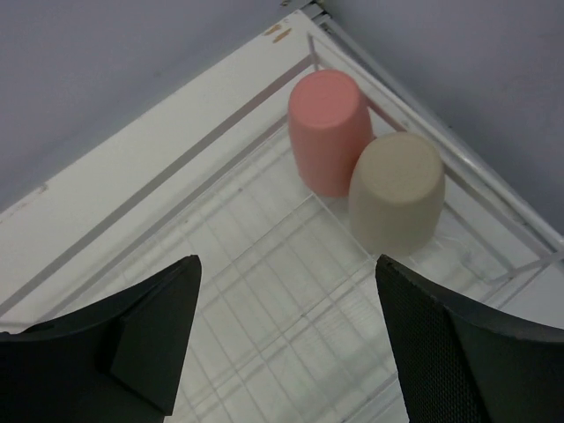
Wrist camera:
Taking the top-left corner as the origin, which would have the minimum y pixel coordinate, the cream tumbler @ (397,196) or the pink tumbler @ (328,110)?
the pink tumbler
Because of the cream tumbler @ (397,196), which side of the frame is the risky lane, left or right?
right
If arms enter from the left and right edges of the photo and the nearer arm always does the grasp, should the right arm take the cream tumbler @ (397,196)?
yes
